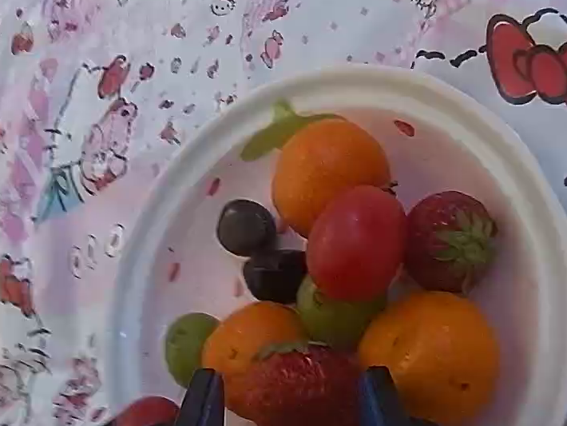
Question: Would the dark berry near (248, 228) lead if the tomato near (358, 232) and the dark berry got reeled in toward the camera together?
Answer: no

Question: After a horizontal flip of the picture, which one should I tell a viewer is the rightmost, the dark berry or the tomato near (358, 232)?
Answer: the dark berry

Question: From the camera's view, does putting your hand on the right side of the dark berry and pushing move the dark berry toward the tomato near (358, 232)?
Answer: no

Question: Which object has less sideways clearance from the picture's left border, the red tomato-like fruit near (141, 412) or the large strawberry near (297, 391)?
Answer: the red tomato-like fruit

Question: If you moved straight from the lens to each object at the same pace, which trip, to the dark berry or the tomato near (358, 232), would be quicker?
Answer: the tomato

